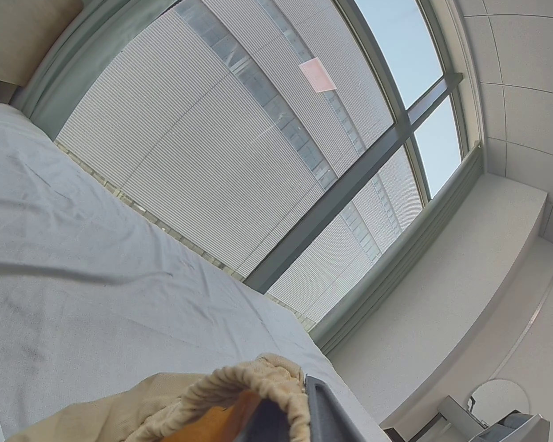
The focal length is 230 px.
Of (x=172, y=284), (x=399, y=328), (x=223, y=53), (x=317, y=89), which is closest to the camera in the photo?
(x=172, y=284)

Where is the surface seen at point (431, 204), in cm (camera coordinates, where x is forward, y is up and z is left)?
(184.7, 19.2, -140.1)

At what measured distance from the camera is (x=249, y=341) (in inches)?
28.08

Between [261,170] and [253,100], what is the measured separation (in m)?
0.380

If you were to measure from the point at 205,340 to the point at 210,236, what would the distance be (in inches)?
32.69

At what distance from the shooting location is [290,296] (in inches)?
63.20

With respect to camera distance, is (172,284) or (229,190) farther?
(229,190)

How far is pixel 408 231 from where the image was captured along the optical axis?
1805 millimetres

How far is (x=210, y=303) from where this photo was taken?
754 millimetres

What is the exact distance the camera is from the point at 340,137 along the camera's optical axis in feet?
4.854

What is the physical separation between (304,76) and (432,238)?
5.944 ft

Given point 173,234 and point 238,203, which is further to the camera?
point 238,203

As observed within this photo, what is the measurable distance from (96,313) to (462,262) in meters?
2.424

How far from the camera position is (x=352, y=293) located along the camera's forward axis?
68.64 inches

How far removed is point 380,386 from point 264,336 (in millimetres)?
1372

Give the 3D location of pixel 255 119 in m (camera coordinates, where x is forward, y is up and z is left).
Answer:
(1.217, 0.549, 0.118)

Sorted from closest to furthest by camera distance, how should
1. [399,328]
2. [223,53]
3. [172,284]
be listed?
[172,284] < [223,53] < [399,328]

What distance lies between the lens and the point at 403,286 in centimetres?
188.5

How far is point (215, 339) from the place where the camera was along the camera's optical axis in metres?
0.579

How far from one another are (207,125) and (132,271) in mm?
838

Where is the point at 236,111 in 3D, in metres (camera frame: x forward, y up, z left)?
(1.162, 0.574, 0.209)

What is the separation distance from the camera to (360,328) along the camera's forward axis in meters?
1.861
